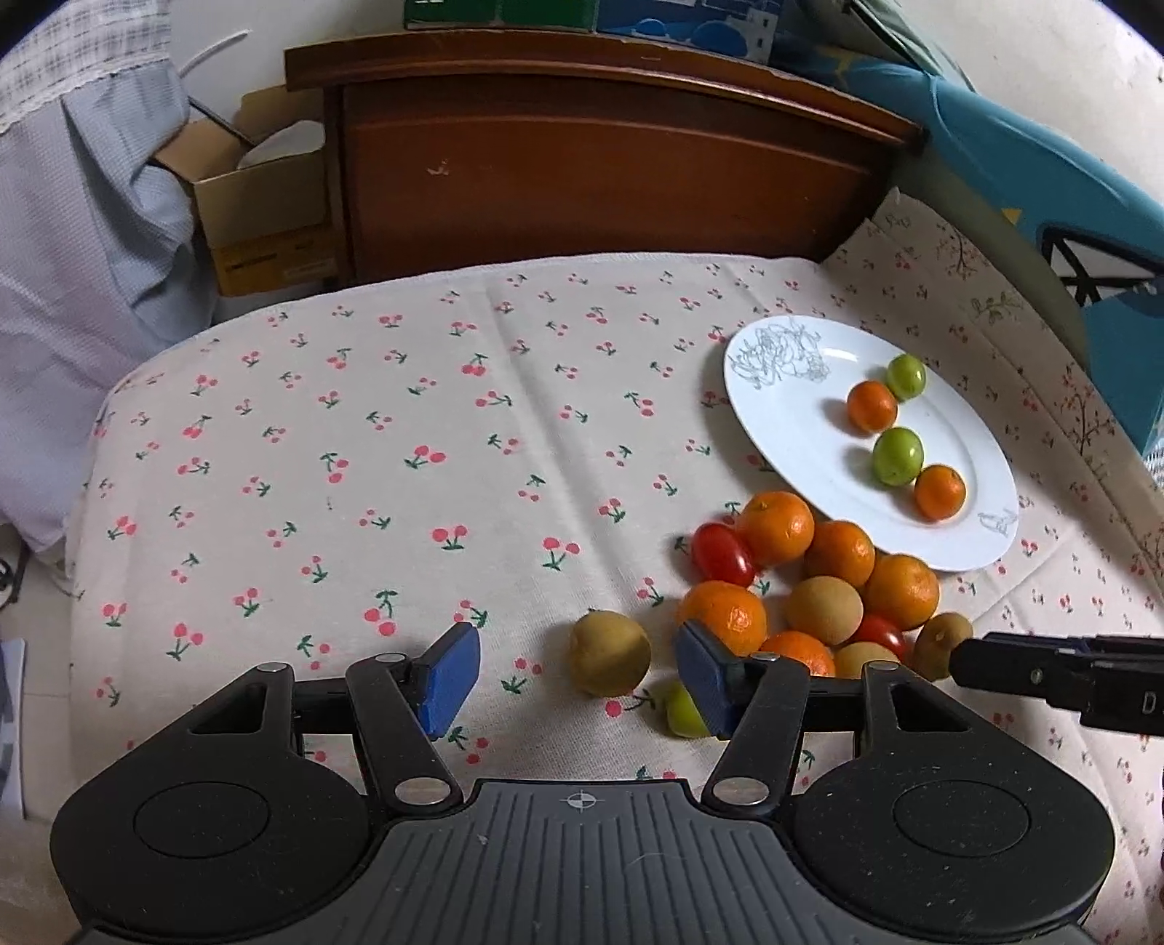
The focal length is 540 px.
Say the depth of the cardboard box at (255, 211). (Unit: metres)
0.367 metres
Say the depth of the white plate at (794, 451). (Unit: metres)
0.256 metres
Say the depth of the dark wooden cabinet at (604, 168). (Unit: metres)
0.329 metres
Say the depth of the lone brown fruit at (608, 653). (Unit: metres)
0.167 metres
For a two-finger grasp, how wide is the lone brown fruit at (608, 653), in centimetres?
2.7 centimetres
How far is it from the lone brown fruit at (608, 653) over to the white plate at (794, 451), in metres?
0.150 metres
